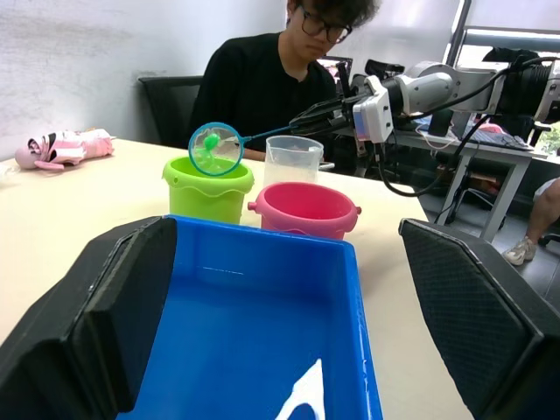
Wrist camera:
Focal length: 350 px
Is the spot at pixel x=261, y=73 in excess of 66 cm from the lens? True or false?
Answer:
true
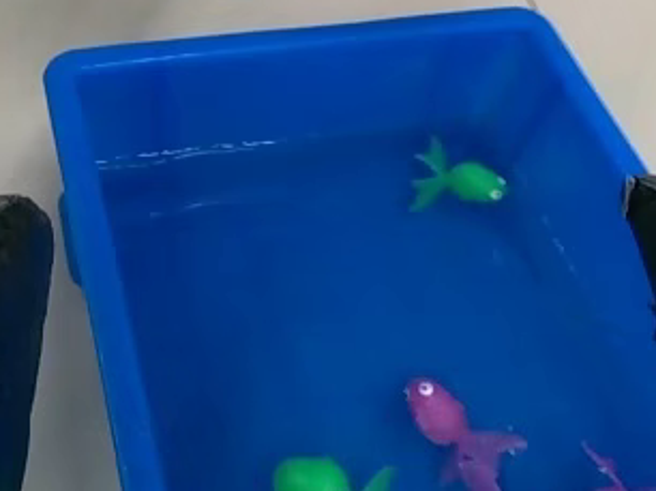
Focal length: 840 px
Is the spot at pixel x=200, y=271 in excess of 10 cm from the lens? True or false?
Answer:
true
